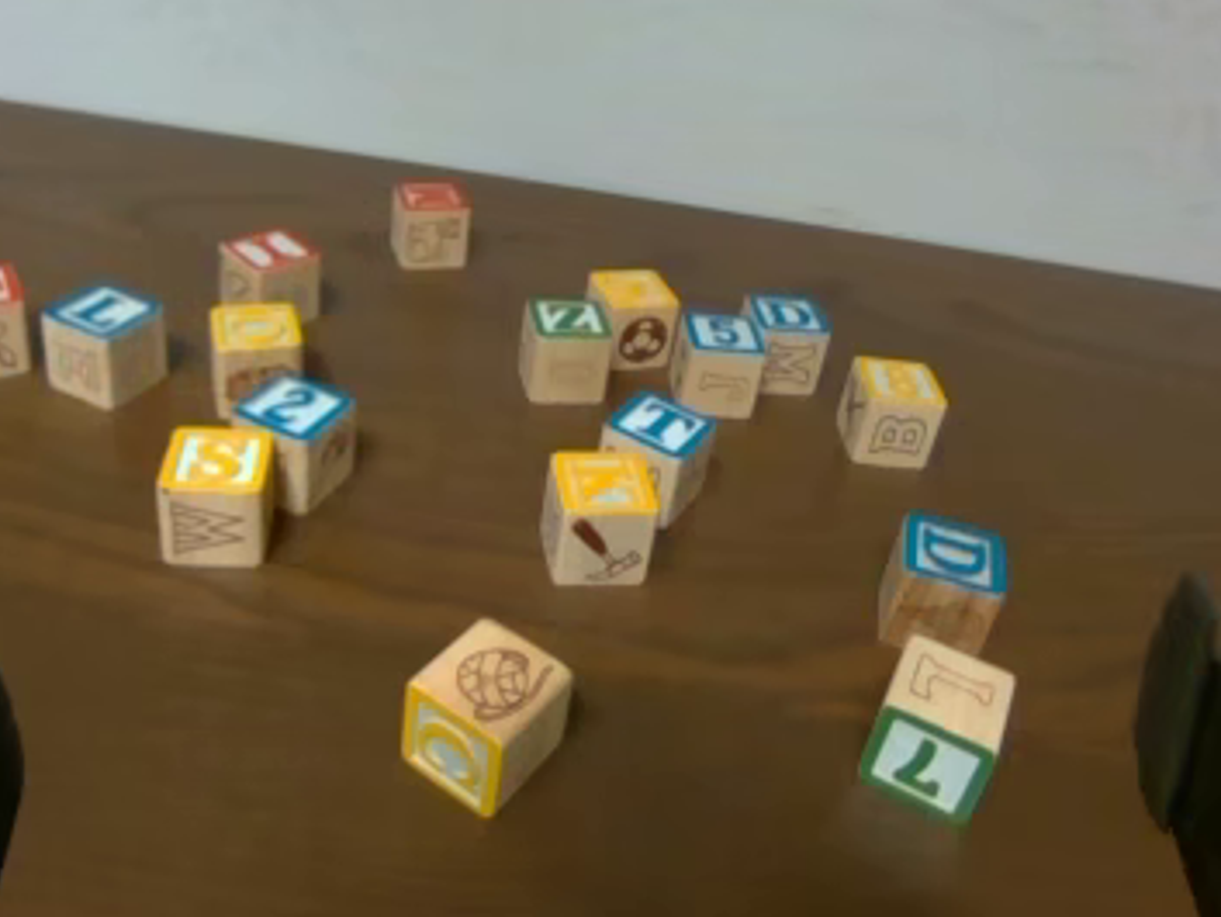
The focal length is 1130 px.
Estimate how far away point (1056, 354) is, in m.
0.529
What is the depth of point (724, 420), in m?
0.442
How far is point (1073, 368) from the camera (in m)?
0.518
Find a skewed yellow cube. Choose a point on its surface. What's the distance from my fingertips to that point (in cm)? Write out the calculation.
Where the fingertips would meet: pixel (571, 763), depth ≈ 9.5 cm
Skewed yellow cube: pixel (489, 690), depth ≈ 27.1 cm
Ahead = object depth − fingertip depth = 27.1 − 9.5 = 17.6 cm
Right of the fingertips ≈ -2.0 cm
Down from the fingertips ≈ 4.7 cm
Distance = √(ahead² + right² + down²) = √(17.6² + (-2.0)² + 4.7²) = 18.3 cm
